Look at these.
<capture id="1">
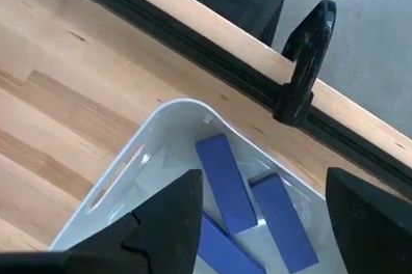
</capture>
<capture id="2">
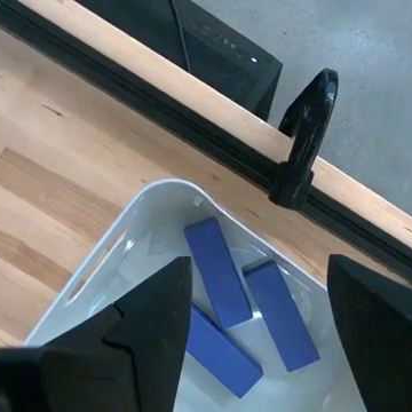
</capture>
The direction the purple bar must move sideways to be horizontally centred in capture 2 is left.
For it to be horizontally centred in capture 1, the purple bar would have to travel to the left.
